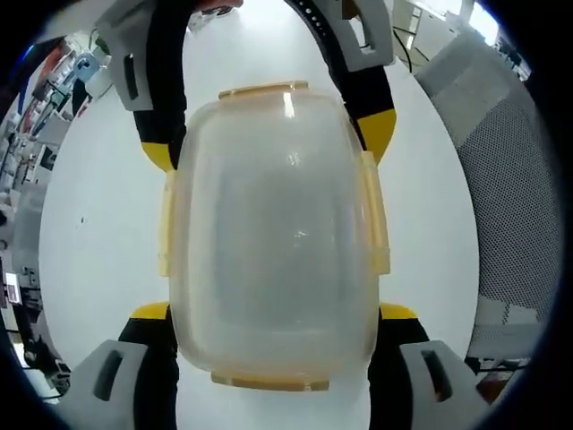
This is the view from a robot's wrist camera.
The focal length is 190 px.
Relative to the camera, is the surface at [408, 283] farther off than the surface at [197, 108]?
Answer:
no
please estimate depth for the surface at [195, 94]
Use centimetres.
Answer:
21.7
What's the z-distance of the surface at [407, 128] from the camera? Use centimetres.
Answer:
17.0
